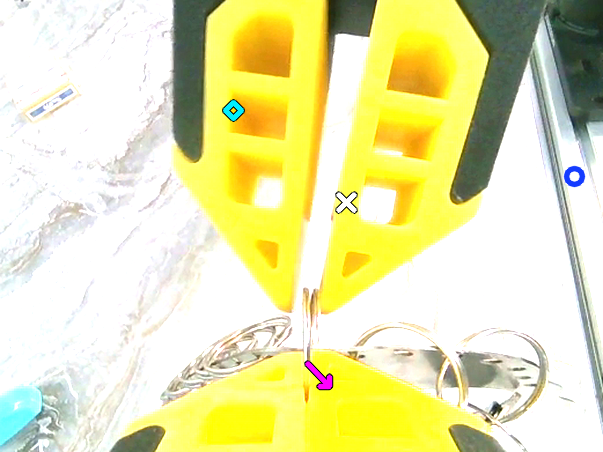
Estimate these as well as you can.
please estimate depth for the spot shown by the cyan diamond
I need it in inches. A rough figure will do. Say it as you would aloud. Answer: Three inches.
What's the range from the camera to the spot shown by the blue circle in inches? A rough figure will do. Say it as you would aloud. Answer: Eleven inches.
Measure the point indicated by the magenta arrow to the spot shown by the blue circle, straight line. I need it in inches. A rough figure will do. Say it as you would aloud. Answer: Ten inches.
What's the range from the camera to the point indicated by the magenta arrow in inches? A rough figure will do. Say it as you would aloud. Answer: Three inches.
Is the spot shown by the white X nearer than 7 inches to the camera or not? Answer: Yes.
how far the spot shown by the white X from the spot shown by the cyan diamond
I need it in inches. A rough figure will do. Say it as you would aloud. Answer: One inch.
